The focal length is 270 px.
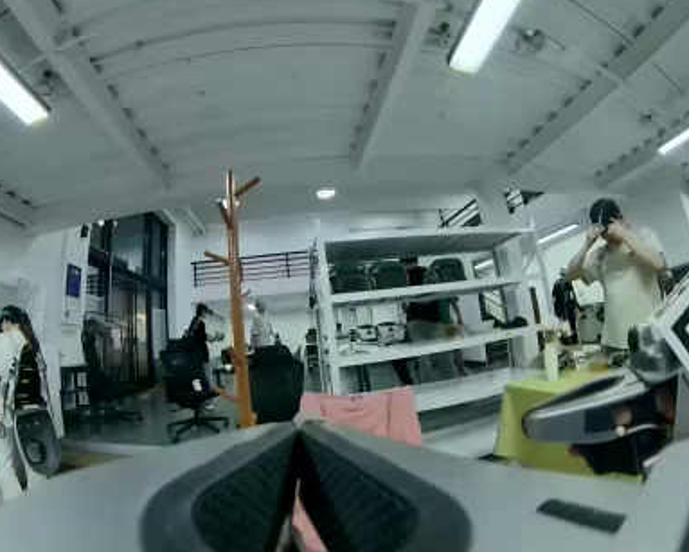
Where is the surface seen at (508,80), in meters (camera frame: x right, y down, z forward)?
(1.322, -1.514, 1.789)

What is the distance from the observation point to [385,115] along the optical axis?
1.875m

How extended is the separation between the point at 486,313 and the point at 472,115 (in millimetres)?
3419

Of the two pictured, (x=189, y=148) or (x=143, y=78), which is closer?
(x=143, y=78)

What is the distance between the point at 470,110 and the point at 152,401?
17.057 ft

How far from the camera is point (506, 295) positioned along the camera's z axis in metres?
2.596

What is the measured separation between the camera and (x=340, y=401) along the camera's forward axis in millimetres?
1381

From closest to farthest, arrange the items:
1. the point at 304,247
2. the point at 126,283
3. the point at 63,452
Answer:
the point at 63,452
the point at 126,283
the point at 304,247

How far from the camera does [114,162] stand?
5.718ft

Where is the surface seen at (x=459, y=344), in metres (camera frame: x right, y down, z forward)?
(0.790, 0.451, 1.792)

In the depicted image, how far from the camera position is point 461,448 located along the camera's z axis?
1.754 meters

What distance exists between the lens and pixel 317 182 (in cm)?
248.0

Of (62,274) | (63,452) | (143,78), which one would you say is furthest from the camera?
(62,274)

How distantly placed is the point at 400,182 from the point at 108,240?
443.7cm

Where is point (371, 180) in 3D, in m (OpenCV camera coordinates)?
(0.271, -0.910, 2.572)

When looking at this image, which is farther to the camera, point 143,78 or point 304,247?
point 304,247

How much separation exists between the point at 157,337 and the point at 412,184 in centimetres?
488.2

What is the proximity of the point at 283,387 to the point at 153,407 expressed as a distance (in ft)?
7.989

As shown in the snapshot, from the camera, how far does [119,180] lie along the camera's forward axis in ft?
6.423

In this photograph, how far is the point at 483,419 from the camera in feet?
7.275

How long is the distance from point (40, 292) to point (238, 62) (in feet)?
9.819

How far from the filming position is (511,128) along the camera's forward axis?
7.840ft

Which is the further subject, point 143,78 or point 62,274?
point 62,274
